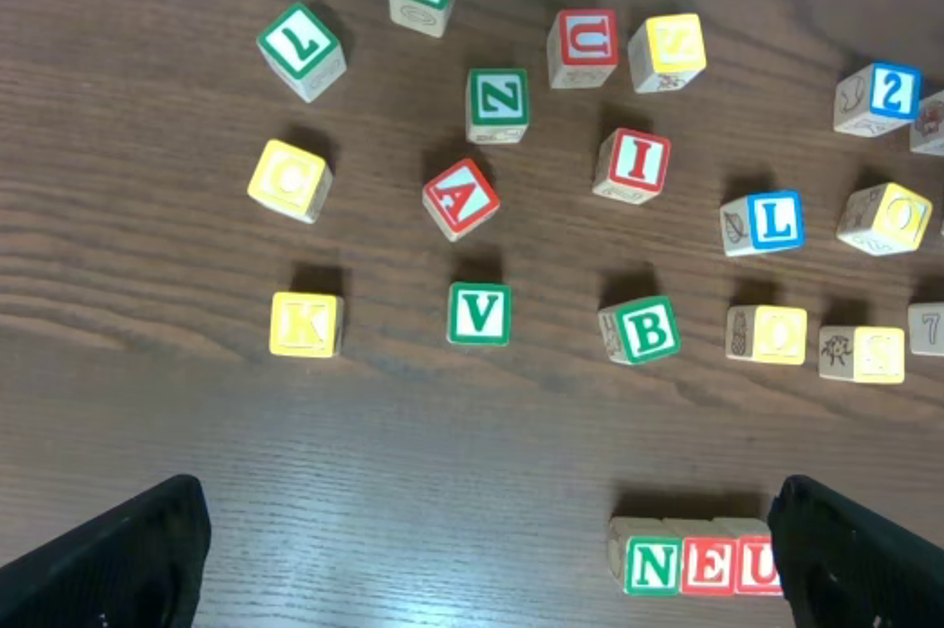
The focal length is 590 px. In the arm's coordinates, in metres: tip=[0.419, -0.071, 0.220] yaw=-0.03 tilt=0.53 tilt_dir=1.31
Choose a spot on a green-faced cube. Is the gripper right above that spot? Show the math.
Green-faced cube: pixel (499, 114)
Going straight down, the gripper lands at: (426, 390)
Gap right in the picture ≈ 0.033 m
Gap up in the picture ≈ 0.142 m
Picture right, in the arm's axes = (cos(yaw), sin(yaw)) = (cos(-0.03), sin(-0.03)) = (1.000, -0.030)
Picture up, in the arm's axes = (-sin(yaw), cos(yaw)) = (0.030, 1.000)
Move = gap right * picture right + gap up * picture up = 0.033 * (1.000, -0.030) + 0.142 * (0.030, 1.000) = (0.037, 0.141) m
Target = tip + move = (0.419, -0.071) + (0.037, 0.141) = (0.456, 0.070) m
Length of the move = sqrt(0.037^2 + 0.141^2) = 0.146 m
Lined up (within 0.02 m)? 0.146 >= 0.02, so no
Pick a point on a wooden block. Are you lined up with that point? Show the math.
Wooden block: pixel (634, 152)
Going straight down, the gripper lands at: (426, 390)
Gap right in the picture ≈ 0.104 m
Gap up in the picture ≈ 0.126 m
Picture right, in the arm's axes = (cos(yaw), sin(yaw)) = (cos(-0.03), sin(-0.03)) = (1.000, -0.030)
Picture up, in the arm's axes = (-sin(yaw), cos(yaw)) = (0.030, 1.000)
Move = gap right * picture right + gap up * picture up = 0.104 * (1.000, -0.030) + 0.126 * (0.030, 1.000) = (0.108, 0.123) m
Target = tip + move = (0.419, -0.071) + (0.108, 0.123) = (0.527, 0.052) m
Length of the move = sqrt(0.108^2 + 0.123^2) = 0.164 m
Lined up (within 0.02 m)? 0.164 >= 0.02, so no
